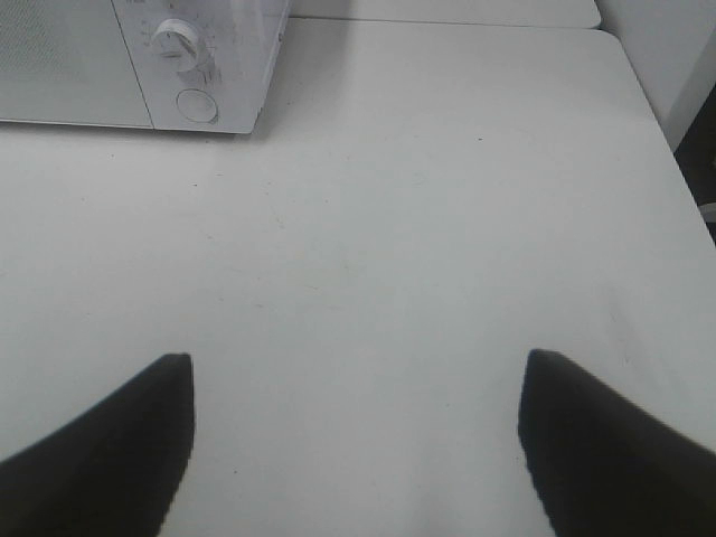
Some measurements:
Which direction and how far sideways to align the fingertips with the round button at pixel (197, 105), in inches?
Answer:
Looks like 5.3 in left.
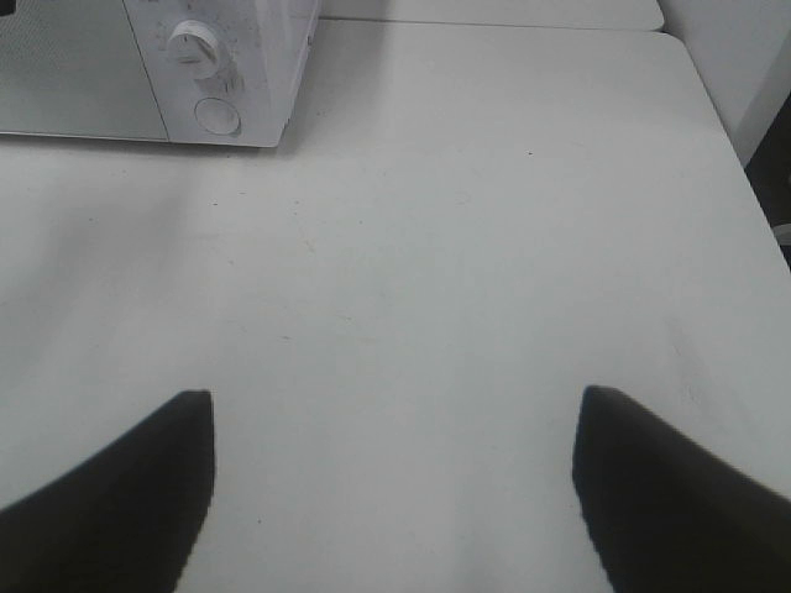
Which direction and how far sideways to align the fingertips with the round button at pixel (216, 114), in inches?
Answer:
Looks like 5.3 in left.
